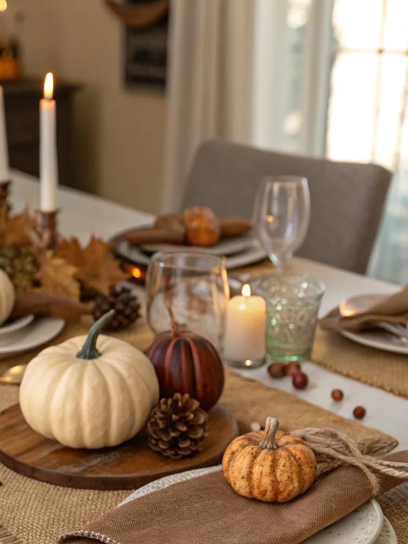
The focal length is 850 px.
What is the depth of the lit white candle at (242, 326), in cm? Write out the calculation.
Edges: (245, 284), (244, 369)
True span: about 10.9 cm
Span in pixels = sqrt((245 - 244)^2 + (369 - 284)^2) = 85 px
Distance = focal length * true span / span in pixels = 850 * 10.9 / 85 = 109.0 cm
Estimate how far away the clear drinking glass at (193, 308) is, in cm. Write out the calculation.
Edges: (220, 257), (220, 354)
True span: about 12.0 cm
Span in pixels = 354 - 257 = 97 px
Distance = focal length * true span / span in pixels = 850 * 12.0 / 97 = 105.2 cm
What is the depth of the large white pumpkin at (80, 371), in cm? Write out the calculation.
Edges: (29, 426), (147, 356)
True span: about 13.4 cm
Span in pixels = sqrt((147 - 29)^2 + (426 - 356)^2) = 137 px
Distance = focal length * true span / span in pixels = 850 * 13.4 / 137 = 83.1 cm
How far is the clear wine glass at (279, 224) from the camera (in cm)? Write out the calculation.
Edges: (286, 176), (279, 272)
True span: about 14.9 cm
Span in pixels = sqrt((286 - 279)^2 + (272 - 176)^2) = 96 px
Distance = focal length * true span / span in pixels = 850 * 14.9 / 96 = 131.9 cm
